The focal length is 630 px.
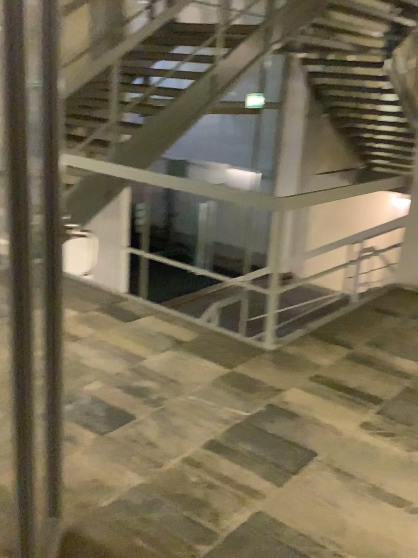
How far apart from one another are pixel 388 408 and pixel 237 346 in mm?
990

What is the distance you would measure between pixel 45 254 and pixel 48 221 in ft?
0.27

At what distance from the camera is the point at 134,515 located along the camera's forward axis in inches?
87.7

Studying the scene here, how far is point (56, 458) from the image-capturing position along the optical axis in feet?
6.22

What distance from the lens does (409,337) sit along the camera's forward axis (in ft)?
13.2

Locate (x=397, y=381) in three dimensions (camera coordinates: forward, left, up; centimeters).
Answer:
(338, -102, -56)

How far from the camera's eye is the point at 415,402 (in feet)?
10.4

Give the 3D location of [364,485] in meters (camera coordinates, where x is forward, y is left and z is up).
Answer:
(2.47, -0.61, -0.81)

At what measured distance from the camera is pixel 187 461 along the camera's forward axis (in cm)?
257

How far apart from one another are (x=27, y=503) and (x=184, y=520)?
0.90 meters

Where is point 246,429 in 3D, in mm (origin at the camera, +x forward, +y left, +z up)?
(2835, -169, -674)

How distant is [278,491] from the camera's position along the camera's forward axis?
241 cm

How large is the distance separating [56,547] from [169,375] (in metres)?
1.35

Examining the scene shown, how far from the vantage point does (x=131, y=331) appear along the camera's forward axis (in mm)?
3770

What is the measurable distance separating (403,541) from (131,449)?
43.6 inches

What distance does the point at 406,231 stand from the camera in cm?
483

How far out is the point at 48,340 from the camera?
63.5 inches

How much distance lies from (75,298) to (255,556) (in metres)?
2.49
